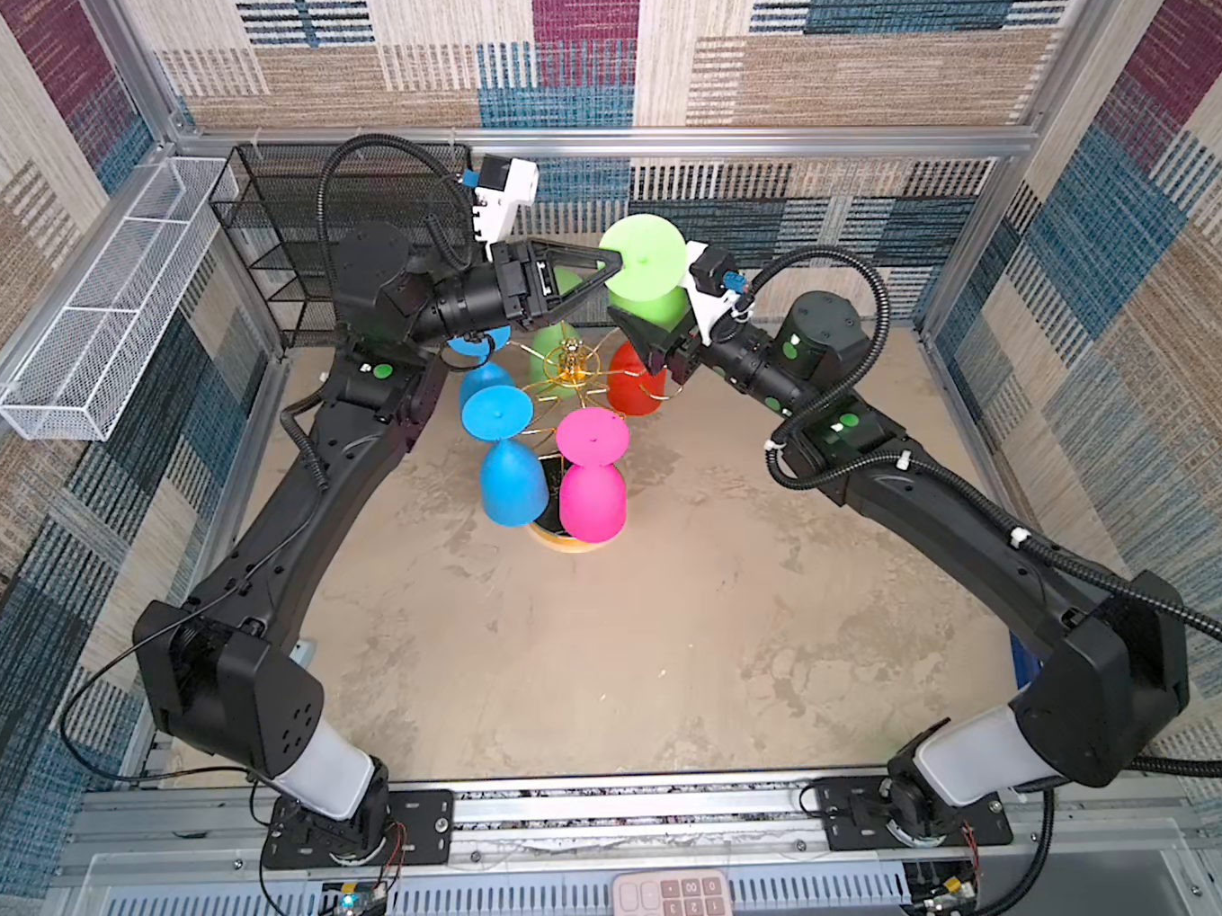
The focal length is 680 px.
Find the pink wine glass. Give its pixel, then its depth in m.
(593, 438), 0.710 m
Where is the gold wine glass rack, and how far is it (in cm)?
(567, 384), 77.7 cm
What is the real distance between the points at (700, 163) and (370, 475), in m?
0.729
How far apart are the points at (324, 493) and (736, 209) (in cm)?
82.8
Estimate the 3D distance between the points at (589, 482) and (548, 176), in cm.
50.8
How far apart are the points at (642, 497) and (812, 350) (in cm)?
52.2
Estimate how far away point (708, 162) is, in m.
1.017
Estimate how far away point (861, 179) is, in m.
1.047
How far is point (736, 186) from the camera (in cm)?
105.3
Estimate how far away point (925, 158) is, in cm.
101.7
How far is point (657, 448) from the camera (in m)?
1.071
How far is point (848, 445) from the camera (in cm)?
56.7
